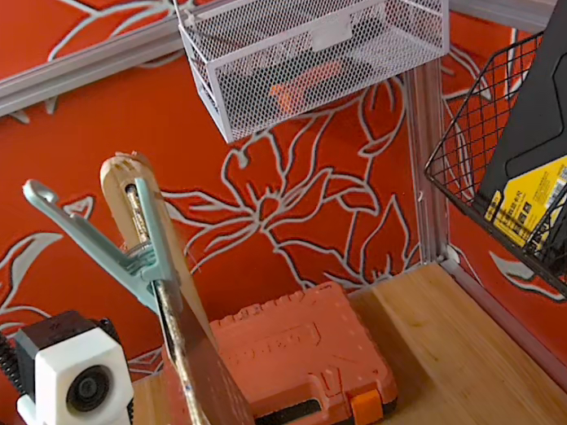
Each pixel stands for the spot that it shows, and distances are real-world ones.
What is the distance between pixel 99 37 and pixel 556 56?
45.8 centimetres

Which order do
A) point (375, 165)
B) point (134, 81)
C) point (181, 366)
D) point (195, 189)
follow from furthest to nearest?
point (375, 165), point (195, 189), point (134, 81), point (181, 366)

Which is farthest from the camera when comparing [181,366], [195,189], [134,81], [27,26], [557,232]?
[195,189]

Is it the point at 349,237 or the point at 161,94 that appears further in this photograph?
the point at 349,237

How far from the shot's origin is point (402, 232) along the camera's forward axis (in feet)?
2.925

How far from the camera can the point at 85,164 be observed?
670 millimetres

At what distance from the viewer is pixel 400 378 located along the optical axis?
2.322ft

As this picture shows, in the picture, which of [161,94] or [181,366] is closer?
[181,366]

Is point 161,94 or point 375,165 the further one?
point 375,165

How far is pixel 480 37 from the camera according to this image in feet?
2.112

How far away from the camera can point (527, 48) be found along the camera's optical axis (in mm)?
567

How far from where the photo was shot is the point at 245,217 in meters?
0.785

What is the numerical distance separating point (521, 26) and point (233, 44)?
0.296 metres

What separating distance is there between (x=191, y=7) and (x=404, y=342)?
0.485m

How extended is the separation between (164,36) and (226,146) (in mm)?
163

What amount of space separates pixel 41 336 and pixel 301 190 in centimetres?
58.6

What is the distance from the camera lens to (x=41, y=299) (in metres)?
0.731

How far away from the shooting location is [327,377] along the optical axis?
0.658 meters

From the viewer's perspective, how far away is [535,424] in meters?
0.629

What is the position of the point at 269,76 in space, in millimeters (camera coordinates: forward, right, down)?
(533, -17, -123)

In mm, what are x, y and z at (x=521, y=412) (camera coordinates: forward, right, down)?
(644, 258, 207)

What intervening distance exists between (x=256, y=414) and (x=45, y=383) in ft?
1.540

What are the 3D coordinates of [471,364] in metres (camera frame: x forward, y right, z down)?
(0.709, 0.226, 0.175)
